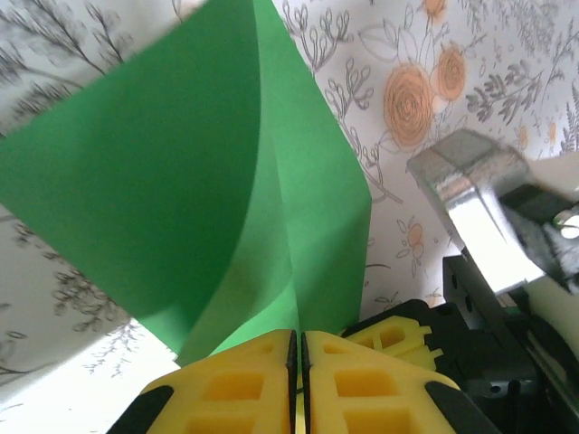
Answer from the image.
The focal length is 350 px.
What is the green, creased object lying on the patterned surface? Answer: It is a folded sheet of paper.
Before grasping the paper at column 226, row 163, what lateral and vertical alignment move is needed? Answer: 2.3 centimeters to the left / 3.9 centimeters up
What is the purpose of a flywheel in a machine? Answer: A flywheel stores rotational energy and helps to keep the machine's speed steady.
What's the approach-axis offset to the paper at column 226, row 163 from the fingertips? Answer: 3.7 centimeters
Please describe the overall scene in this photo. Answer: A creased green sheet lies on a pale surface printed with line-drawn plants and orange flowers. The yellow fingers of a gripper reach in from the bottom edge, and metallic and black mechanical parts are visible on the right.
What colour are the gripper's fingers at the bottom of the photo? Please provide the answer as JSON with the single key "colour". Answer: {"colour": "yellow"}
